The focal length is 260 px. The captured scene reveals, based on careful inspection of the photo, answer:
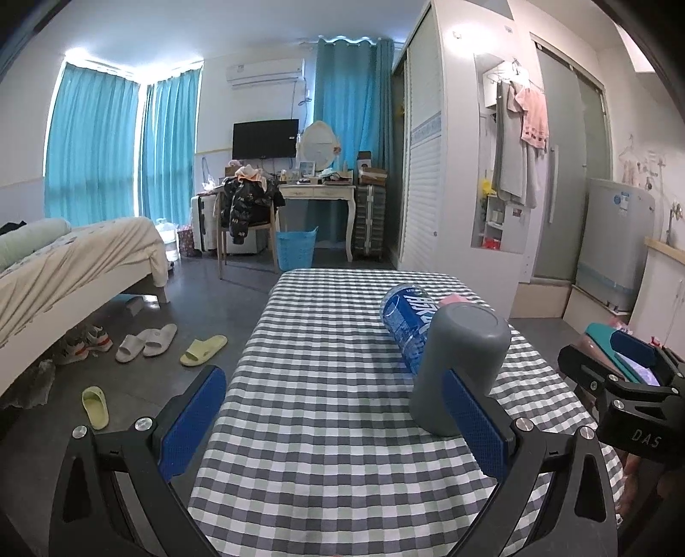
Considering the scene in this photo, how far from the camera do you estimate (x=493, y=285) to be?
52.58 inches

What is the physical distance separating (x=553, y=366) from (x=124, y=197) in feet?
14.269

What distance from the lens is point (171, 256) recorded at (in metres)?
2.364

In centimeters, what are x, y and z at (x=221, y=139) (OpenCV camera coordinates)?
(-128.3, -174.3, 245.1)

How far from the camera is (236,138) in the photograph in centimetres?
238.2

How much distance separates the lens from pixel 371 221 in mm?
2333

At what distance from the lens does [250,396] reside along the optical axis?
0.766 feet

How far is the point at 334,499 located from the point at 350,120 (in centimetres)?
294.5

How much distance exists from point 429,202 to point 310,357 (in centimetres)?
138.2

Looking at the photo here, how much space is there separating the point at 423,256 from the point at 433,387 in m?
1.415

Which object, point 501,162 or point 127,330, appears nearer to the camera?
point 501,162

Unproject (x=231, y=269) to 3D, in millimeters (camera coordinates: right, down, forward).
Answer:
(-879, -198, 2163)

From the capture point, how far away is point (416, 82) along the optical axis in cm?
142.0

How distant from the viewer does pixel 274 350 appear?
30.5 centimetres

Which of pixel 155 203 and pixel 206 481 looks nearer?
pixel 206 481

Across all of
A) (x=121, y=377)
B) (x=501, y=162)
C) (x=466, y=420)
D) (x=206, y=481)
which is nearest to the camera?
(x=466, y=420)

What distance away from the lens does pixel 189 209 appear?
2.842 metres

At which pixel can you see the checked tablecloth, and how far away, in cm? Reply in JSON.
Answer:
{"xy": [334, 407], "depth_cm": 22.7}

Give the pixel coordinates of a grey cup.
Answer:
(460, 364)
